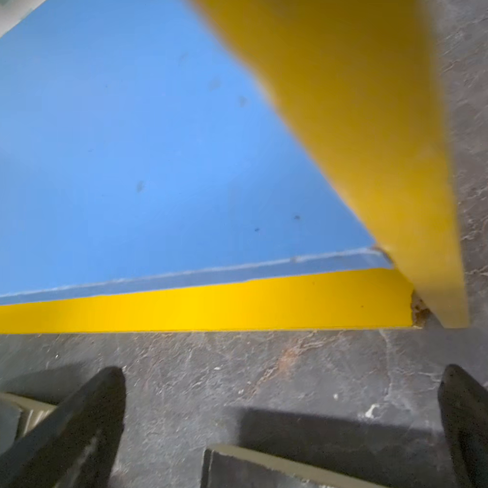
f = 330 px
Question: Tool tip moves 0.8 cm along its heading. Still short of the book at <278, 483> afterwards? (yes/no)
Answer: Yes

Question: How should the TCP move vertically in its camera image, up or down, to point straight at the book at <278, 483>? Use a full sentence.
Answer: For the jaws to point directly at the book at <278, 483>, the camera frame direction is down.

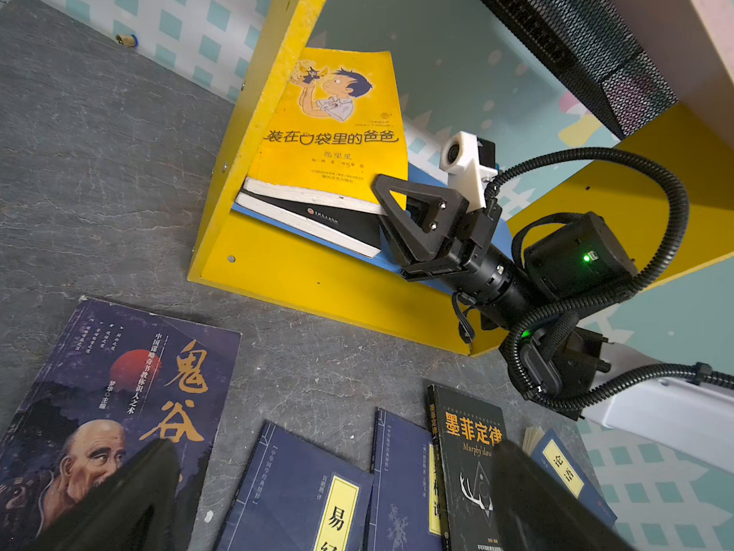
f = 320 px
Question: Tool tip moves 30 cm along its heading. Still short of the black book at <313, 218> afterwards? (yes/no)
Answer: No

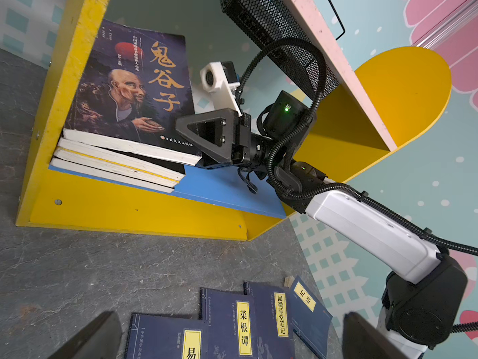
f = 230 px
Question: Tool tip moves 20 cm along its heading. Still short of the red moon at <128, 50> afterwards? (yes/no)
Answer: Yes

